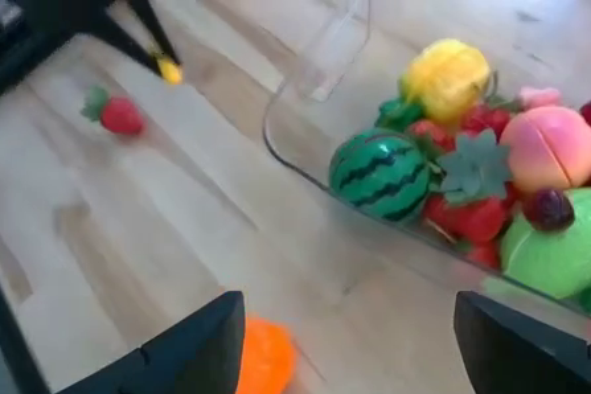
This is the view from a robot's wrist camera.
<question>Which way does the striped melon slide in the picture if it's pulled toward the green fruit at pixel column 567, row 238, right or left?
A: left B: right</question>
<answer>B</answer>
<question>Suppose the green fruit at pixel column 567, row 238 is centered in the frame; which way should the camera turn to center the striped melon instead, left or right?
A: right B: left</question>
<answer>B</answer>
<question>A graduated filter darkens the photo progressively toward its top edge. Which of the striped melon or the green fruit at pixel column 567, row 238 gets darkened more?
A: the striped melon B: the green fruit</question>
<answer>A</answer>
